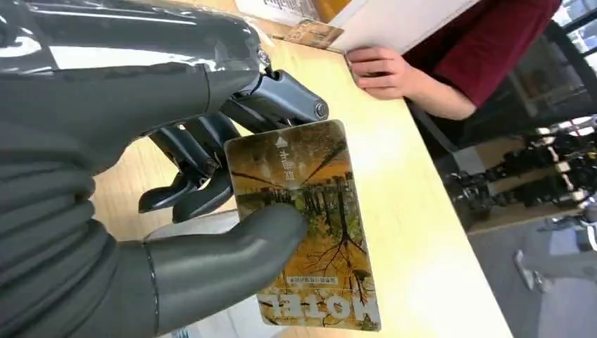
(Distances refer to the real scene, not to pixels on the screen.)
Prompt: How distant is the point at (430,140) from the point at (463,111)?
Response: 0.161 m

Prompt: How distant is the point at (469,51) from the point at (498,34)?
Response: 0.056 m

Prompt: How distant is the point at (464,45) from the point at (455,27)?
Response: 0.048 m

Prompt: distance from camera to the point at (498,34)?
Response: 0.577 m

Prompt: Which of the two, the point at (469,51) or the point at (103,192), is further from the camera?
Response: the point at (469,51)

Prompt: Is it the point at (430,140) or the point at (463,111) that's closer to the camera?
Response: the point at (463,111)

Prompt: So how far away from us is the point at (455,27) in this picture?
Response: 0.615 m

